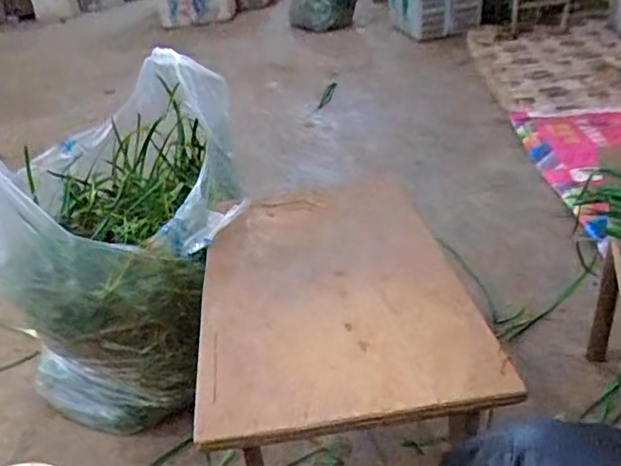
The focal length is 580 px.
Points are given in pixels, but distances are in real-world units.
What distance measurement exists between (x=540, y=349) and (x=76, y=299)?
0.835 m

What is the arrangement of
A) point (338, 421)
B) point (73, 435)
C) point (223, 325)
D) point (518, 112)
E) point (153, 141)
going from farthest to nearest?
point (518, 112) > point (153, 141) > point (73, 435) > point (223, 325) > point (338, 421)

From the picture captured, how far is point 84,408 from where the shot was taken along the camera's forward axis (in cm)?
108.7

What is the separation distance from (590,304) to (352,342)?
69.4cm

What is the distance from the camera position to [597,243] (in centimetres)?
127.0

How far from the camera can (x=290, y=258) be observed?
85.7 cm

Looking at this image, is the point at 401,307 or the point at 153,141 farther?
the point at 153,141

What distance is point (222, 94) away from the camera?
1.107 meters

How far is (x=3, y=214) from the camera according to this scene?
830mm

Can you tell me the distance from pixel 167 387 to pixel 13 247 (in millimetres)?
357

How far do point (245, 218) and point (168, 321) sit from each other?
0.696 feet

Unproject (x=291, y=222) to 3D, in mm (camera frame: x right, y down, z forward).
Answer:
(-31, -16, 953)

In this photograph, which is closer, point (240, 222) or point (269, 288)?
point (269, 288)

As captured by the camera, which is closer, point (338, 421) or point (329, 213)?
point (338, 421)

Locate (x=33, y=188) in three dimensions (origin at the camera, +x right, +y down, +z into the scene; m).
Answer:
(-0.543, -0.088, 1.135)

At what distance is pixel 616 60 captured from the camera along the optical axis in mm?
2523

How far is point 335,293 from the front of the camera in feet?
2.500

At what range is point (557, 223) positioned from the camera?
1.483m

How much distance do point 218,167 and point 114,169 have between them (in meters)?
0.335

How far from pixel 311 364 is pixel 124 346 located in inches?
16.61

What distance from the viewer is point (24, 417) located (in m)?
1.093

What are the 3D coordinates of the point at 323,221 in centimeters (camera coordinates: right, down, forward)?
(2.0, -1.9, 94.4)

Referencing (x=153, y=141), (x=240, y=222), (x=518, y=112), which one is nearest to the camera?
(x=240, y=222)
